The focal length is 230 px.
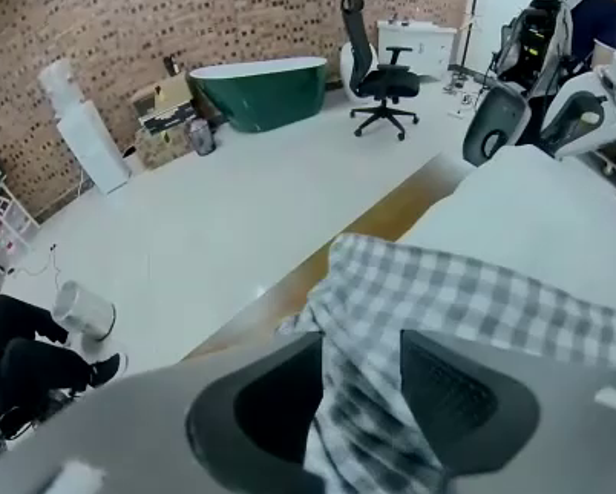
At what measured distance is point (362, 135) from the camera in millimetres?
1862

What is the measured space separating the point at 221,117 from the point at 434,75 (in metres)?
3.012

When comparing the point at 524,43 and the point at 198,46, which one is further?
the point at 198,46

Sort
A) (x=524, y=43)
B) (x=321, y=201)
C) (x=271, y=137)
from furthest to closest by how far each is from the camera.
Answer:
(x=271, y=137)
(x=321, y=201)
(x=524, y=43)

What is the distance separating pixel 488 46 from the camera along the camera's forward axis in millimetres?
2209

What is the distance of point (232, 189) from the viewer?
66.98 inches

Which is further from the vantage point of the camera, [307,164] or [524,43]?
[307,164]

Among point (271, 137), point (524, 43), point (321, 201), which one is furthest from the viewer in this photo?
point (271, 137)

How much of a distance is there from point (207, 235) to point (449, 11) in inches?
180.17

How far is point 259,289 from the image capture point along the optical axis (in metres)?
1.204

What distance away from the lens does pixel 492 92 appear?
782 mm

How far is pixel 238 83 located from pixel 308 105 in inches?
28.53

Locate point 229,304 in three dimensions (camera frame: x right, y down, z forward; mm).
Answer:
(-403, 292, 1190)

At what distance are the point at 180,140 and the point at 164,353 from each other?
5.986 feet

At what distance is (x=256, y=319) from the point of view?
355 mm

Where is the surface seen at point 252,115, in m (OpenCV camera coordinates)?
(-0.560, -1.192, 1.986)

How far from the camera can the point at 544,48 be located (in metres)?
0.422

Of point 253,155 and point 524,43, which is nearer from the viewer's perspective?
point 524,43

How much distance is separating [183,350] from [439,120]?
271.7 centimetres

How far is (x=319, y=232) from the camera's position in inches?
52.60

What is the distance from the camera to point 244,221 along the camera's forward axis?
1496mm

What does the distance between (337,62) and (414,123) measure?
1.385 m

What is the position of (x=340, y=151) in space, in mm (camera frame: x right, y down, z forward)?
(248, -772, 1766)
